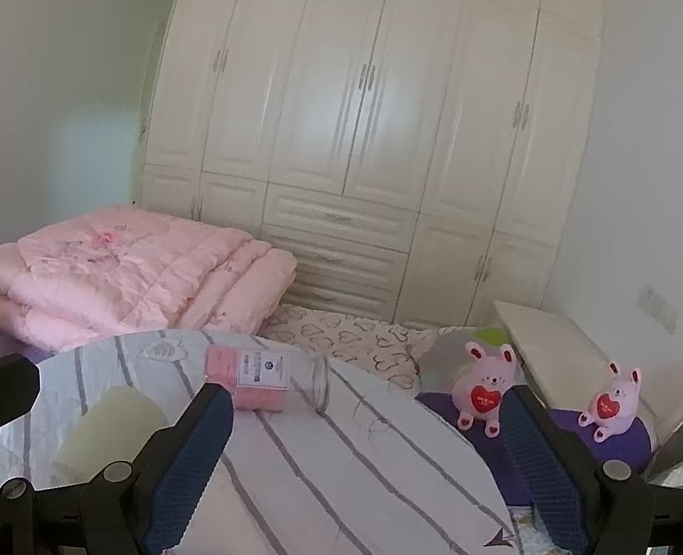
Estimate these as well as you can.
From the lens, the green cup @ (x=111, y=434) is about 26 cm away.
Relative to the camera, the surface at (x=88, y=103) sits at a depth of 246 cm.
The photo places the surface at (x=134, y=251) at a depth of 122 cm.
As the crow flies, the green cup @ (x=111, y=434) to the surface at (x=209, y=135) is 201 cm.
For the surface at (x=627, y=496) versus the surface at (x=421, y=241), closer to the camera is the surface at (x=627, y=496).
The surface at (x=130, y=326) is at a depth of 85 cm.
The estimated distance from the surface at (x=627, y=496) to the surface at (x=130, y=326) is 98 cm.
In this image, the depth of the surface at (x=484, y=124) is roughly 180 cm.
